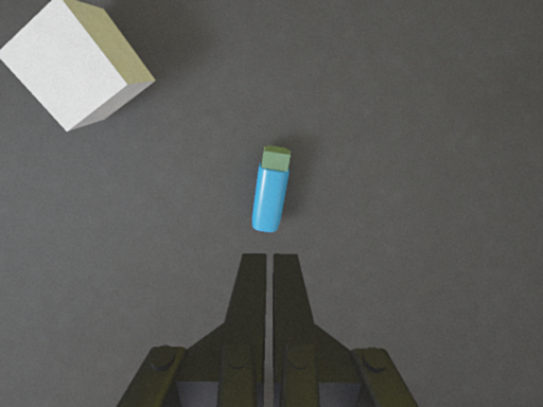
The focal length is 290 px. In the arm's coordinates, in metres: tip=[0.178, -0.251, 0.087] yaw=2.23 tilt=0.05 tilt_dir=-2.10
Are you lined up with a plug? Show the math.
Plug: pixel (270, 189)
Spot straight below the gripper: (273, 184)
Offset right in the image ≈ -0.001 m
Offset up in the image ≈ -0.003 m
Image right, in the arm's axes = (cos(yaw), sin(yaw)) = (cos(2.23), sin(2.23)) = (-0.612, 0.790)
Image up, in the arm's axes = (-sin(yaw), cos(yaw)) = (-0.790, -0.612)
Move = offset right * image right + offset up * image up = -0.001 * (-0.612, 0.790) + (-0.003) * (-0.790, -0.612) = (0.003, 0.001) m
Target = tip + move = (0.178, -0.251) + (0.003, 0.001) = (0.181, -0.250) m
Distance to move = sqrt(0.003^2 + 0.001^2) = 0.003 m
Lined up (within 0.02 m)? 0.003 < 0.02, so yes
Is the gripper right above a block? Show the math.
Block: pixel (75, 63)
Spot straight below the gripper: (273, 184)
Offset right in the image ≈ -0.083 m
Offset up in the image ≈ 0.059 m
Image right, in the arm's axes = (cos(yaw), sin(yaw)) = (cos(2.23), sin(2.23)) = (-0.612, 0.790)
Image up, in the arm's axes = (-sin(yaw), cos(yaw)) = (-0.790, -0.612)
Move = offset right * image right + offset up * image up = -0.083 * (-0.612, 0.790) + 0.059 * (-0.790, -0.612) = (0.004, -0.102) m
Target = tip + move = (0.178, -0.251) + (0.004, -0.102) = (0.182, -0.353) m
Distance to move = sqrt(0.004^2 + (-0.102)^2) = 0.102 m
Lined up (within 0.02 m)? 0.102 >= 0.02, so no
